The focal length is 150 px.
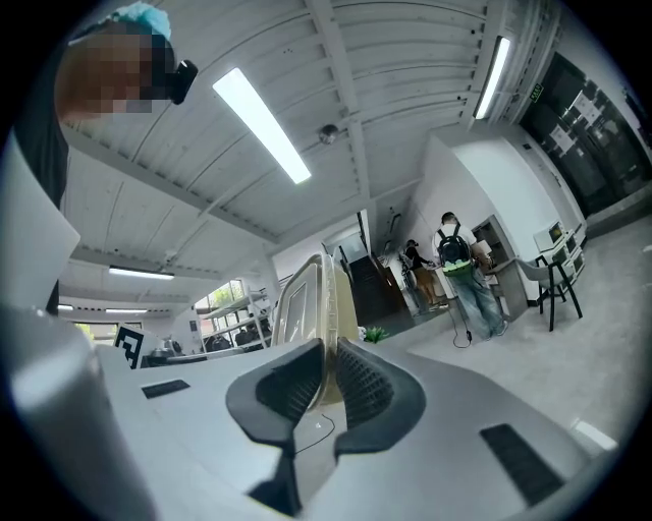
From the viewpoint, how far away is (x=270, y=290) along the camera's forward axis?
122.92 inches

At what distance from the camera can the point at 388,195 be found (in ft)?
10.737

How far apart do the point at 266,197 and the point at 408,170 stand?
2.664 meters

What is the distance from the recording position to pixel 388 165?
2.352m

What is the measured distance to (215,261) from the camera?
3075mm

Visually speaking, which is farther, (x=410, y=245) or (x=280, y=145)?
(x=410, y=245)

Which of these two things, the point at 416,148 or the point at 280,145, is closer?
the point at 280,145

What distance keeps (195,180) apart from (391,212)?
4329 mm

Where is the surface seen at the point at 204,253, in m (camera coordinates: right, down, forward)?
(-2.610, -0.192, 2.669)

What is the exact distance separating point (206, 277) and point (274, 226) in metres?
2.298

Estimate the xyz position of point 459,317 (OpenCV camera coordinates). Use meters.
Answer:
(2.211, 0.940, 2.101)

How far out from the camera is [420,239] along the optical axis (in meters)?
4.045

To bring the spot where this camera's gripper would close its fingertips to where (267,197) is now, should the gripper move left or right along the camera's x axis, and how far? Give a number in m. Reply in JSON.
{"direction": "left", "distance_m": 0.957}

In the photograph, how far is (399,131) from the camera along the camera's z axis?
67.97 inches

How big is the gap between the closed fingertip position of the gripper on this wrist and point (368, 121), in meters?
2.355

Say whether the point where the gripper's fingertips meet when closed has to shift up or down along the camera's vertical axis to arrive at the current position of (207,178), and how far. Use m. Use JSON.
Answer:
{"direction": "up", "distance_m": 1.069}

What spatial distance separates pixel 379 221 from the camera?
14.344 ft

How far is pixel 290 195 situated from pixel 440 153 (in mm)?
2525

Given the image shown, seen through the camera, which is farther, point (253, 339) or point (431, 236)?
point (431, 236)

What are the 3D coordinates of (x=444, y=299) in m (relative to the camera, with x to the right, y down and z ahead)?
(2.526, 0.810, 2.920)

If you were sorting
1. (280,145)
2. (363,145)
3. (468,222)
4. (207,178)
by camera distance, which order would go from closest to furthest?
1. (280,145)
2. (207,178)
3. (363,145)
4. (468,222)

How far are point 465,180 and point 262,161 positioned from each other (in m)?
2.794

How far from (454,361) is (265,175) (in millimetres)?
3313

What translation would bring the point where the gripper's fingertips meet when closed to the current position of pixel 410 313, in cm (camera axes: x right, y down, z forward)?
(187.8, 114.5, 320.3)

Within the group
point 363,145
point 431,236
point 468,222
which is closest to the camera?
point 363,145

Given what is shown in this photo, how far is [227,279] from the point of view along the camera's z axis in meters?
3.527

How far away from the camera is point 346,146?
1793 mm
